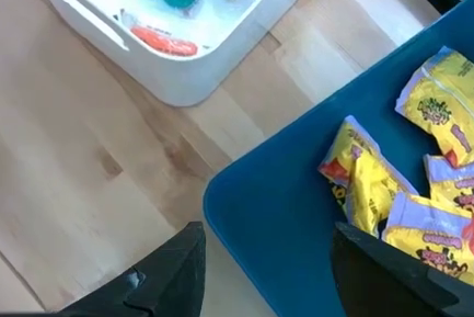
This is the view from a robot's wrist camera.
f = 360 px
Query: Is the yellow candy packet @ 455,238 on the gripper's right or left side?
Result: right
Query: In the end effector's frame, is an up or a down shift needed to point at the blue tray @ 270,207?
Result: down
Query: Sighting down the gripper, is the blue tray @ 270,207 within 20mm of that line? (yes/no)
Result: no
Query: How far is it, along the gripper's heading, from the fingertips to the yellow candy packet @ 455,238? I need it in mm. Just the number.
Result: 106
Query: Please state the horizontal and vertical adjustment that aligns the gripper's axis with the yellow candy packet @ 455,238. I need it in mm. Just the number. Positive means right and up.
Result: (127, -60)
